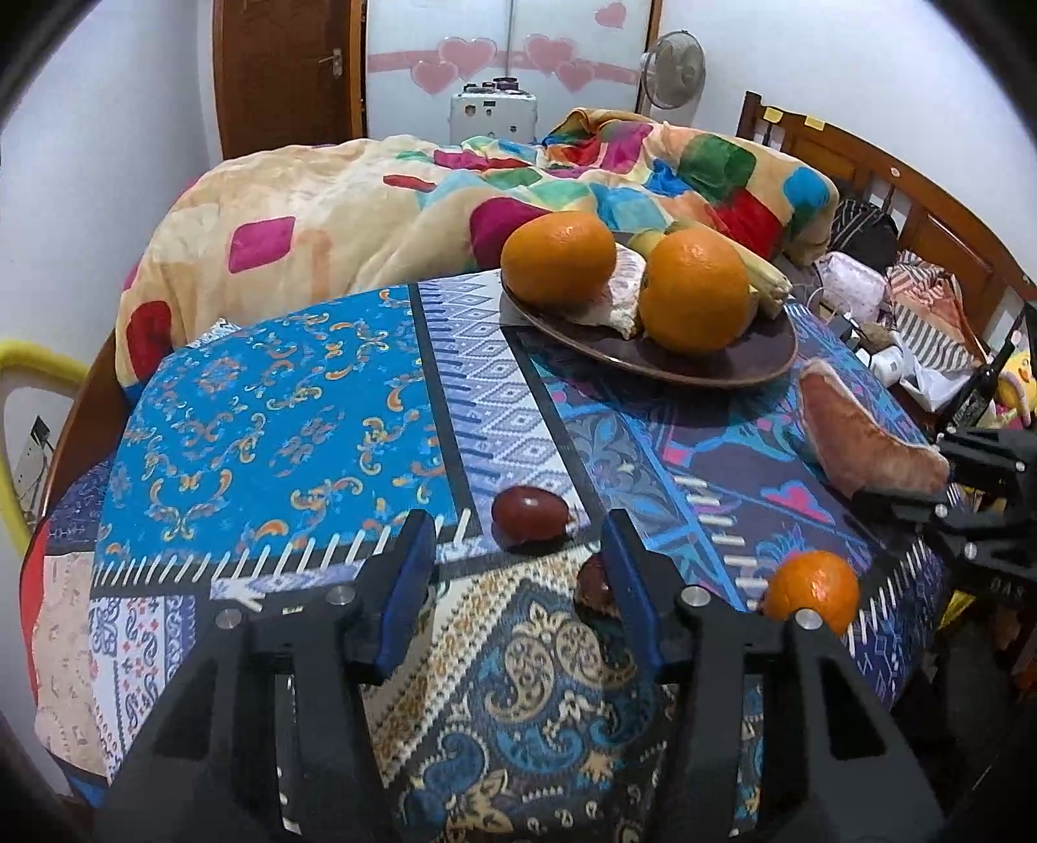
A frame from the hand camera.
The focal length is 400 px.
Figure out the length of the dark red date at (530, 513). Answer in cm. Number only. 2.6
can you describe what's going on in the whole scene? a dark gripper reaches over a table with a patterned cloth, where some fruit is laid out and more sits on a round plate. a second gripper is at the right edge, next to a pinkish wedge. behind the table there's a bed with a colourful blanket, plus a fan and a wooden door at the back of the room.
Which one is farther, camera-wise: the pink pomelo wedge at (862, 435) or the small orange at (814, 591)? pink pomelo wedge
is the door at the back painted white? no, it's brown
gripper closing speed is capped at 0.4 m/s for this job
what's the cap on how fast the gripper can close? 0.4 m/s
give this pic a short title robot grippers and fruit in a bedroom
